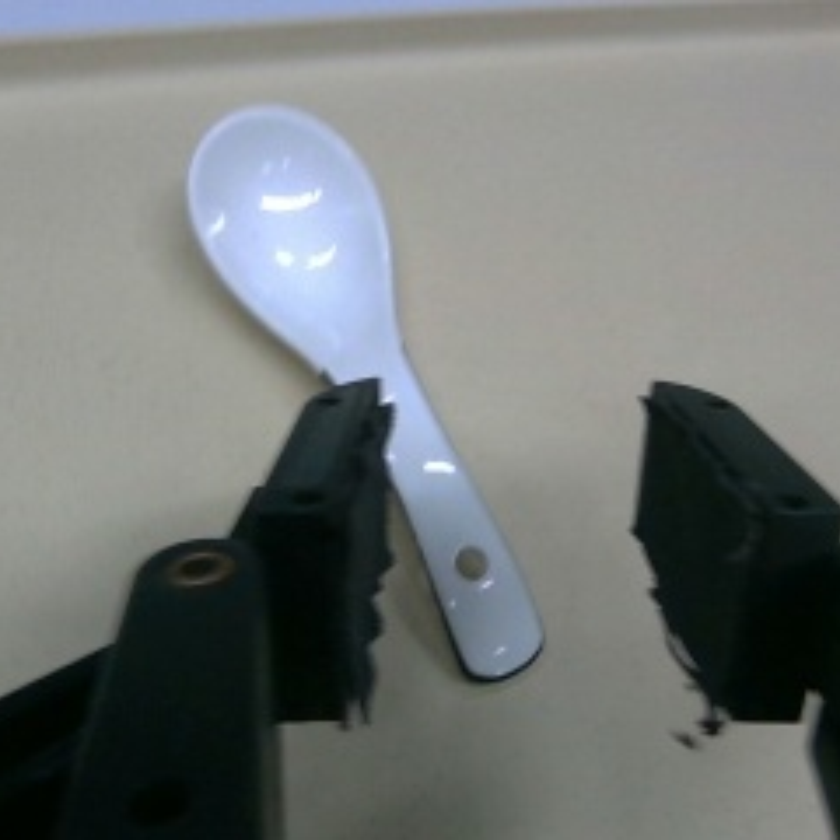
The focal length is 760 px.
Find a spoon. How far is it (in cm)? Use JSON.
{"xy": [351, 299], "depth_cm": 17.2}
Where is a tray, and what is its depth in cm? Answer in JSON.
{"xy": [838, 225], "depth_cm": 23.3}
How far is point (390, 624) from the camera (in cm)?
14.3
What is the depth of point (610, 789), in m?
0.134
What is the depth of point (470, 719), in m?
0.136
